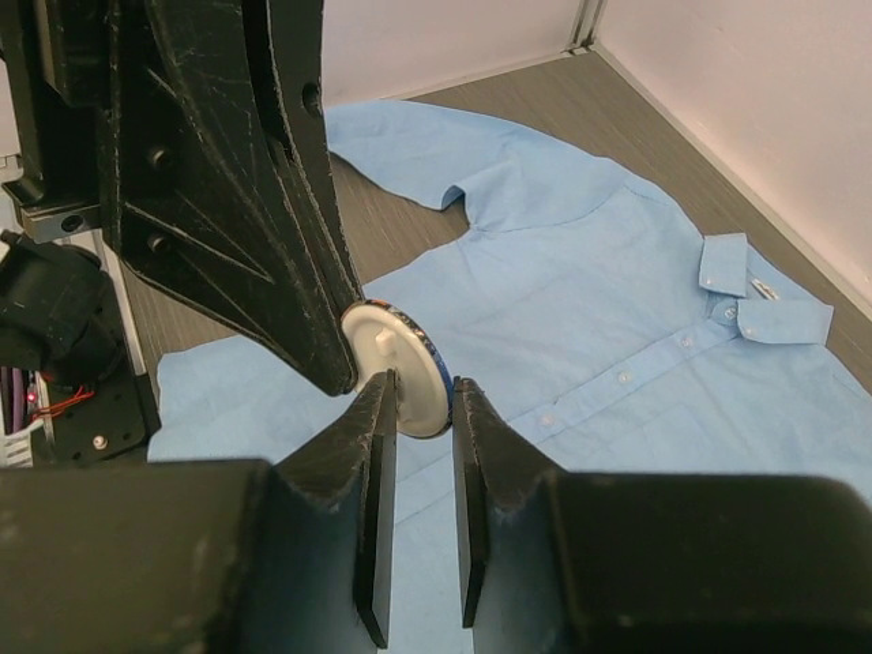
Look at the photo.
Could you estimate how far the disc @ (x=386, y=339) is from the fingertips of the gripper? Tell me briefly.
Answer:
The separation between the fingertips and the disc @ (x=386, y=339) measures 2.0 cm.
